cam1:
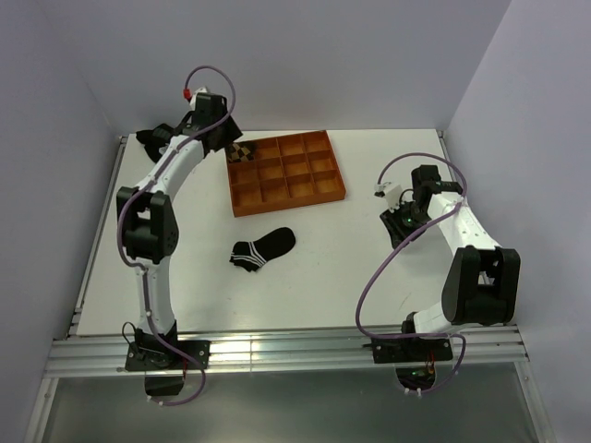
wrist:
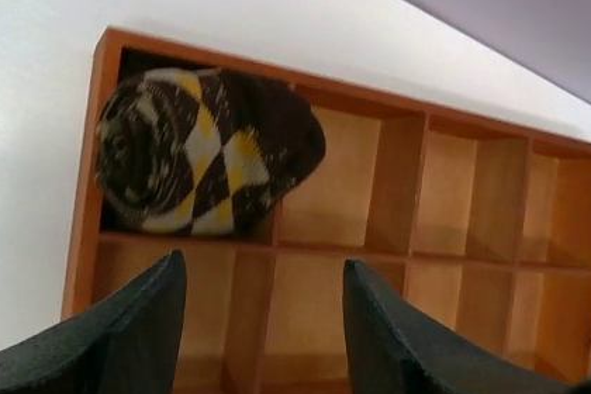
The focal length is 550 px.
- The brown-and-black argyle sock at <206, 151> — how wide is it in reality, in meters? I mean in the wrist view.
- 0.107 m
